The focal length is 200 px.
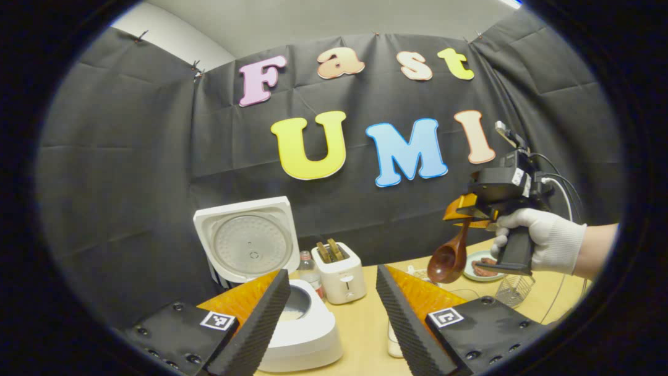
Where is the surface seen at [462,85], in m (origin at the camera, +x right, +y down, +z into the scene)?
(0.781, -0.682, 0.840)

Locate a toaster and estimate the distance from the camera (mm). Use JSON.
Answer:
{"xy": [339, 271], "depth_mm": 561}

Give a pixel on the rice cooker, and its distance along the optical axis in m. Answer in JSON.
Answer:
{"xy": [299, 320], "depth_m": 0.318}

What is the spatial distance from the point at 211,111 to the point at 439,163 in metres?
1.314

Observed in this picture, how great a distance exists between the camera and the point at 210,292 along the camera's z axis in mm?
797

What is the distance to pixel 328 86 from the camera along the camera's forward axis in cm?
90.2

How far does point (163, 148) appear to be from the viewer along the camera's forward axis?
71.5 cm

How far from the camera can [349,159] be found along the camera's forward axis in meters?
0.901

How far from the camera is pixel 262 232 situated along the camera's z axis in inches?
19.11

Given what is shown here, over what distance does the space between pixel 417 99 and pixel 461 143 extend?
1.148 ft

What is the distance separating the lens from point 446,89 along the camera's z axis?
0.856 metres

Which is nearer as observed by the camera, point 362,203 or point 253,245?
point 253,245

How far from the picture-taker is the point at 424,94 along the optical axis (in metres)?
0.870

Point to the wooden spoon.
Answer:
[450,255]

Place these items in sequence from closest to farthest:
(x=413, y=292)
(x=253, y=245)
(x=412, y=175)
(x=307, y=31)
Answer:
(x=413, y=292) < (x=253, y=245) < (x=412, y=175) < (x=307, y=31)

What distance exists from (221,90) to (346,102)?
0.781 meters

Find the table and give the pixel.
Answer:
(360, 351)

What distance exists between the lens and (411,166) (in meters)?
0.882

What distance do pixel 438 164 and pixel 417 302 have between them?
93.3 centimetres

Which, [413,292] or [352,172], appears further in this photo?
[352,172]

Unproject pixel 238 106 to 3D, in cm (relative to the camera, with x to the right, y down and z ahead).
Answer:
(-53.4, -51.2, 92.3)
